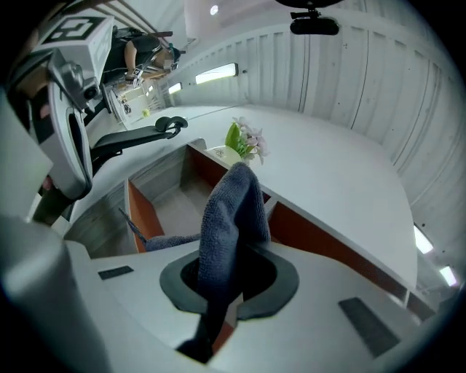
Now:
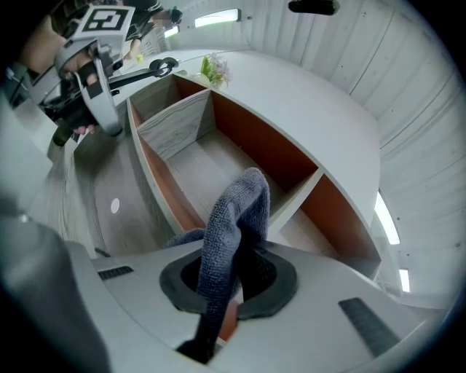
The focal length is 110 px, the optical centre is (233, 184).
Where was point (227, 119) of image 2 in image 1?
[299, 239]
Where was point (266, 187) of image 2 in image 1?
moved
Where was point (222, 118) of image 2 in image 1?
[287, 233]
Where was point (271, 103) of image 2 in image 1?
[313, 176]
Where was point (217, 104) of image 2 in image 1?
[285, 219]
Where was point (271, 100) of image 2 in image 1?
[310, 171]
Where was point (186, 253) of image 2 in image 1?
on the gripper
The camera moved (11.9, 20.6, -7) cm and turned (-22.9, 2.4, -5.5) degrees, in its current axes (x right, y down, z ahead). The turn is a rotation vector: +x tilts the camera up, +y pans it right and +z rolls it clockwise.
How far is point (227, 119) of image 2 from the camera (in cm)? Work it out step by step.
In image 1: (299, 239)
Lens distortion: too large to triangulate
Estimated depth ≈ 26.8 cm
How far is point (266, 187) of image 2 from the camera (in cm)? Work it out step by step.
In image 1: it moved, so can't triangulate
Estimated depth ≈ 8.6 cm
